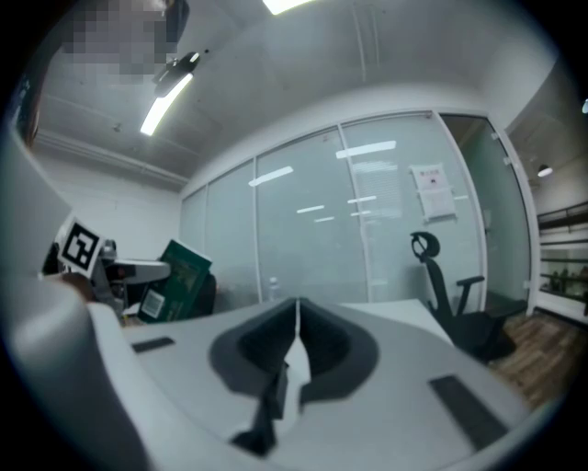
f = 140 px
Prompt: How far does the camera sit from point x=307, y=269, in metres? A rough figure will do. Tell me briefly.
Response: Approximately 1.2 metres.

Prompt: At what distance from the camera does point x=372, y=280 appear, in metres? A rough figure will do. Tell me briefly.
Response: Estimated at 1.0 metres.

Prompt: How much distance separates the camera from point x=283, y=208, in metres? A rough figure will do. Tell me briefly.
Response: It's 1.4 metres away.

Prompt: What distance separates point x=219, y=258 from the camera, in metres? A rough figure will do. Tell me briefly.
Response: It's about 1.7 metres away.

